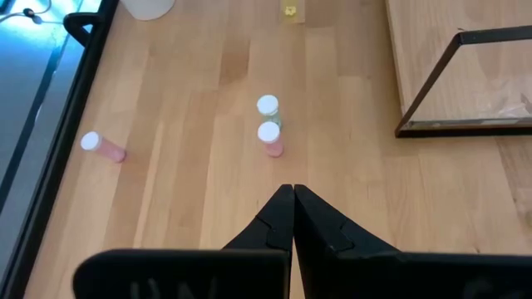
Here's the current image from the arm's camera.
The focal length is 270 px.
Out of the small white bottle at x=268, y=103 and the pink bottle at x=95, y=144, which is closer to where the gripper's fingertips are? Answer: the small white bottle
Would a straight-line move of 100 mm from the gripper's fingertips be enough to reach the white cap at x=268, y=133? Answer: no
